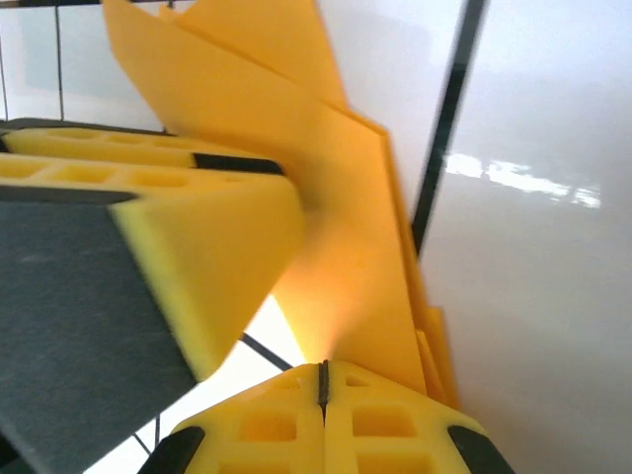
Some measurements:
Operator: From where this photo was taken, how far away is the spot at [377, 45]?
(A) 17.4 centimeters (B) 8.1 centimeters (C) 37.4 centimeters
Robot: (B) 8.1 centimeters
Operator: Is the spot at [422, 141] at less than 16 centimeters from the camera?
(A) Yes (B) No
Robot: (A) Yes
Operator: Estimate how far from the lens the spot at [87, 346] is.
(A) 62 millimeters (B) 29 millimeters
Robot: (A) 62 millimeters
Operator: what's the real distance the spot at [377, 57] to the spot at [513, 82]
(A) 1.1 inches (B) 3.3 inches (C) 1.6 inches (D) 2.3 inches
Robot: (A) 1.1 inches
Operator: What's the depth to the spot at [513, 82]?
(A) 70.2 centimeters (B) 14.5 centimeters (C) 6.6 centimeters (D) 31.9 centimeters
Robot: (C) 6.6 centimeters
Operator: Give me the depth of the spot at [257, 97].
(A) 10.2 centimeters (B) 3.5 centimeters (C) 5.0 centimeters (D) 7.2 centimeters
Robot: (A) 10.2 centimeters
